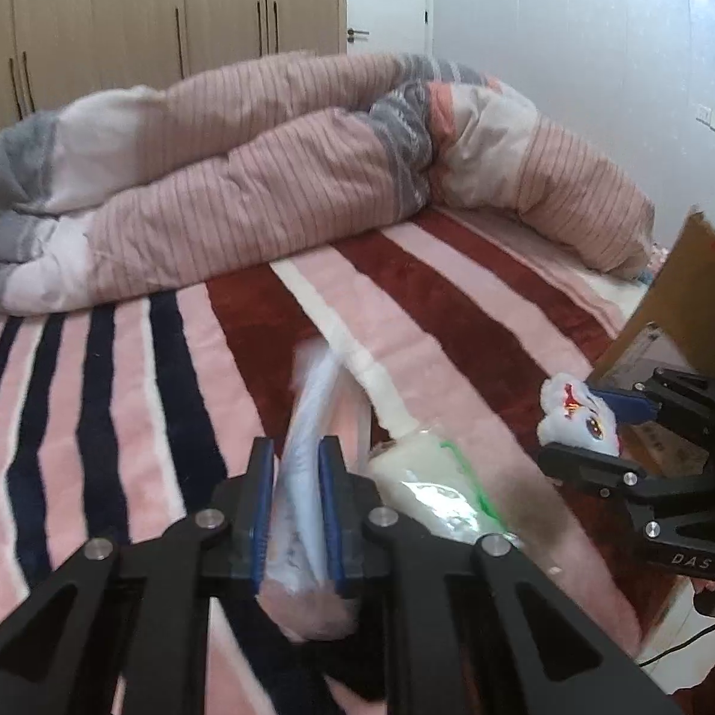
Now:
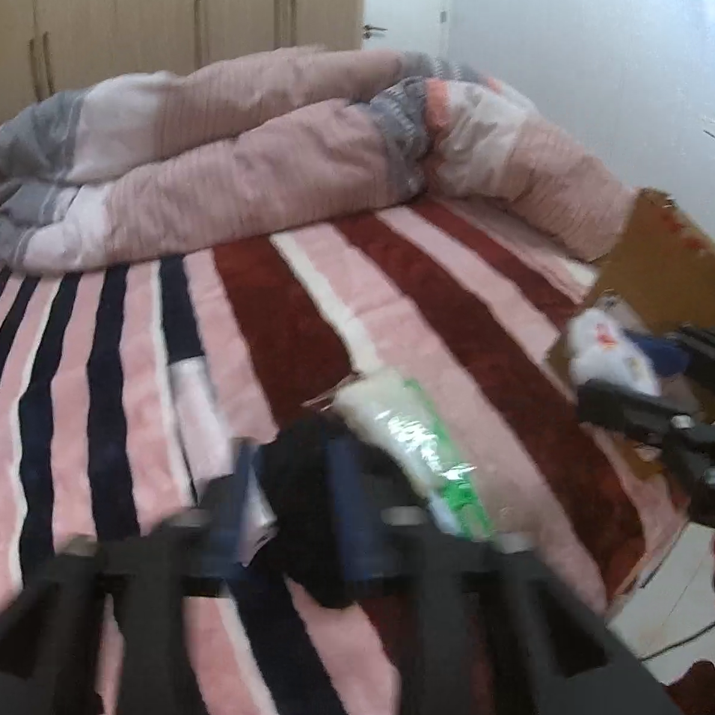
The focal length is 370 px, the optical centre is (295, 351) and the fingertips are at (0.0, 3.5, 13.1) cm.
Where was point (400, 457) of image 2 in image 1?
[440, 529]
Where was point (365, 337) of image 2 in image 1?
[389, 386]
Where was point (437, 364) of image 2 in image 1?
[469, 414]
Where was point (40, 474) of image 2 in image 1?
[38, 558]
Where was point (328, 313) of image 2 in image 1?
[345, 358]
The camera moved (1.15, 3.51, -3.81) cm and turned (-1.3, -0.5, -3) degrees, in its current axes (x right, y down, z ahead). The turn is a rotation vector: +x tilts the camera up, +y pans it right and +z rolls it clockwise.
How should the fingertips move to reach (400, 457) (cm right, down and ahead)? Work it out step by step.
Same point in image 1: (440, 529)
Lens distortion: too large to triangulate
Depth by eye ≈ 19.7 cm
Right of the camera ≈ 6.0 cm
Down from the camera ≈ 6.0 cm
Offset = (right, down, depth) - fingertips = (6.0, 6.0, 19.7) - (0.0, 3.5, 13.1) = (6.0, 2.5, 6.6) cm
Between the fingers? no
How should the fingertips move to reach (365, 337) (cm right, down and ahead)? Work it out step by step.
Same point in image 1: (389, 386)
Lens distortion: small
With the camera's turn undone = (389, 386) rotated by (1.3, 0.5, 3) degrees = (391, 383)
Disparity in y = 383 - 337 = 46 px
Pixels from centre = 383 - 351 = 32 px
Depth = (focal length × move down - pixels from centre × move ahead) / disparity = (370 × 3.51 - 32 × (-3.81)) / 46 = (1298.7 - (-121.92)) / 46 = 1420.62 / 46 = 30.9 cm
Right of the camera ≈ 6.0 cm
Down from the camera ≈ -1.2 cm
Offset = (right, down, depth) - fingertips = (6.0, -1.2, 30.9) - (0.0, 3.5, 13.1) = (6.0, -4.7, 17.8) cm
Between the fingers? no
